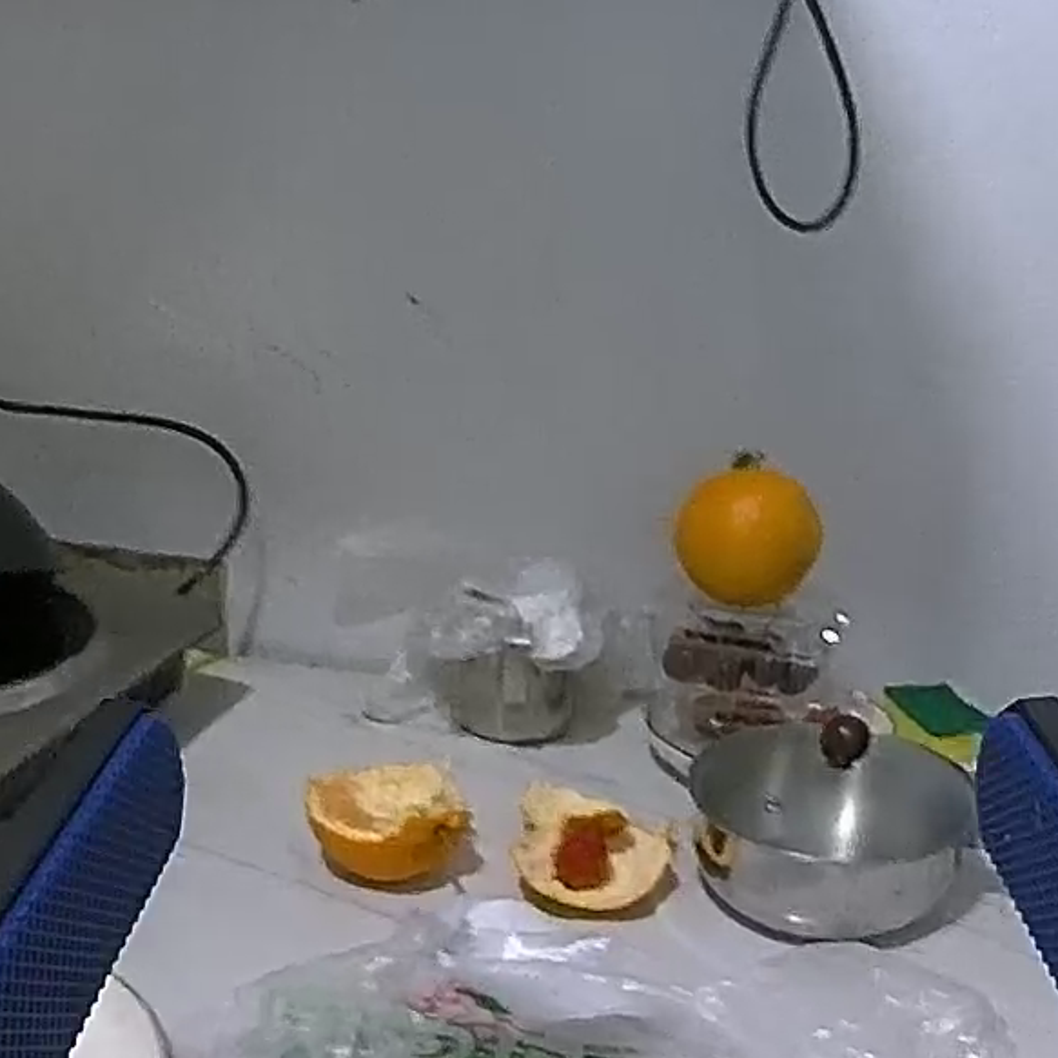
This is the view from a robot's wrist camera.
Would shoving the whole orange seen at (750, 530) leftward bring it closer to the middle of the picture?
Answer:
Yes
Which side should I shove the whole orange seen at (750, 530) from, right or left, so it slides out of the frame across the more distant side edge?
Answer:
Right
